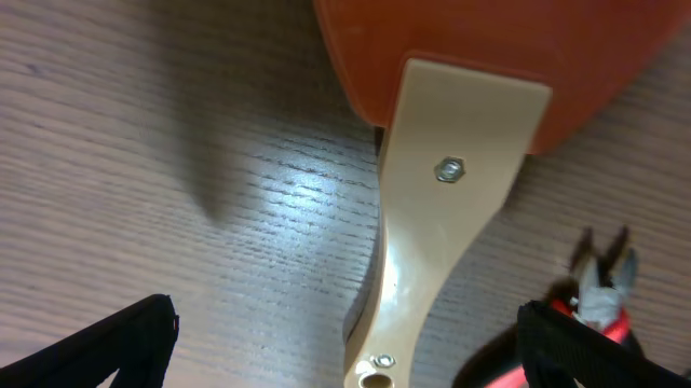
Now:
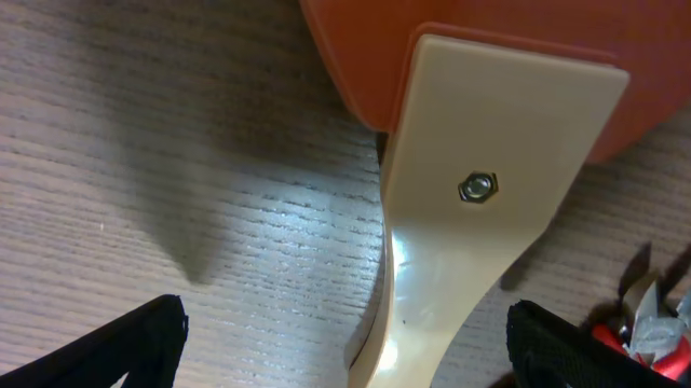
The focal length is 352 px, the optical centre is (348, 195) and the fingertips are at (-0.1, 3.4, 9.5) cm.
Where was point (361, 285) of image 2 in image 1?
[359, 261]
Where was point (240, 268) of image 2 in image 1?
[259, 244]
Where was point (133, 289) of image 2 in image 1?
[167, 262]
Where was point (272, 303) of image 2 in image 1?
[283, 277]
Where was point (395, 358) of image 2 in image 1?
[384, 327]
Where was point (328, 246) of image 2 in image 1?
[333, 225]
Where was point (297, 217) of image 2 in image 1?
[309, 199]
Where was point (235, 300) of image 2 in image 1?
[252, 273]
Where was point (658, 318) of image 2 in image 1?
[598, 288]
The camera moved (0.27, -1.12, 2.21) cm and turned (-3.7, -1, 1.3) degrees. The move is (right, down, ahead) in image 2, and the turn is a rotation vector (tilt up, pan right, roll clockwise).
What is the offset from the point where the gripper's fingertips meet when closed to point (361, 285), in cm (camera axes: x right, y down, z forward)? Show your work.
Same point in image 1: (359, 261)
Lens distortion: small
With the camera's turn undone = (359, 261) rotated by (3.7, 1, -1.3) degrees = (366, 237)
Shift in y = 237 - 285 = -48 px
Pixels from centre = 237 - 195 = 42 px
Depth = (focal length · move down - pixels from centre · move ahead) / shift = (352 · (-1.12) - 42 · 2.21) / (-48) = (-394.24 - 92.82) / (-48) = -487.06 / (-48) = 10.1 cm
Right of the camera = (x - centre x) · depth / focal length = (361 - 348) · 10.1 / 352 = 0.4 cm
Down from the camera = (y - centre y) · depth / focal length = (285 - 195) · 10.1 / 352 = 2.6 cm
From the fingertips = (right, down, depth) - fingertips = (0.4, 2.6, 10.1) - (-0.1, 3.4, 9.5) = (0.5, -0.8, 0.6) cm
Between the fingers? maybe
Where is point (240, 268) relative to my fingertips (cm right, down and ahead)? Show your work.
Same point in image 1: (259, 244)
Lens distortion: small
With the camera's turn undone = (259, 244) rotated by (3.7, 1, -1.3) degrees = (267, 223)
Shift in y = 223 - 268 = -45 px
Pixels from centre = 223 - 195 = 28 px
Depth = (focal length · move down - pixels from centre · move ahead) / shift = (352 · (-1.12) - 28 · 2.21) / (-45) = (-394.24 - 61.88) / (-45) = -456.12 / (-45) = 10.1 cm
Right of the camera = (x - centre x) · depth / focal length = (240 - 348) · 10.1 / 352 = -3.1 cm
Down from the camera = (y - centre y) · depth / focal length = (268 - 195) · 10.1 / 352 = 2.1 cm
From the fingertips = (right, down, depth) - fingertips = (-3.1, 2.1, 10.1) - (-0.1, 3.4, 9.5) = (-3.0, -1.3, 0.6) cm
Between the fingers? maybe
